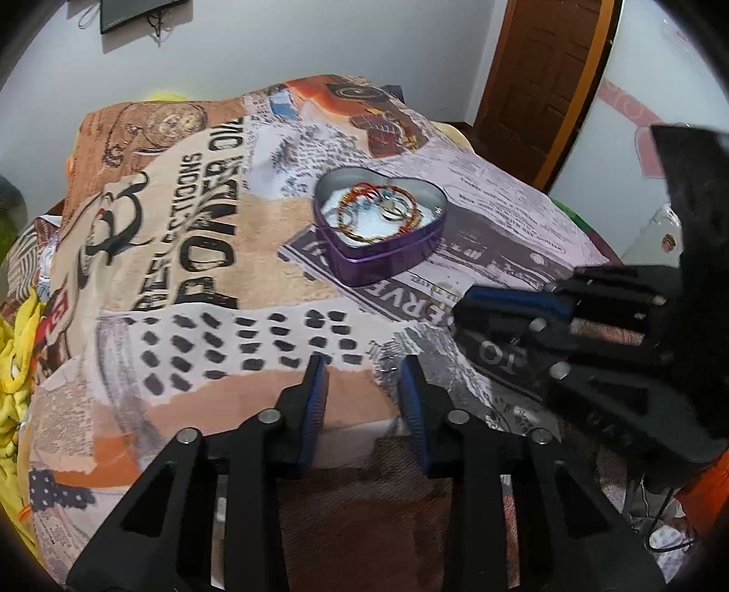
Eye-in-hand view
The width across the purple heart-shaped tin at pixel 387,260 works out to 8.8 centimetres.
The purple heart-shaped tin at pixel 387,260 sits 17.3 centimetres from the camera.
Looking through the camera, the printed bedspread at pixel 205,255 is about 16.2 centimetres away.
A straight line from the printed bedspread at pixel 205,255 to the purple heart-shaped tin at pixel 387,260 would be 11.9 centimetres long.
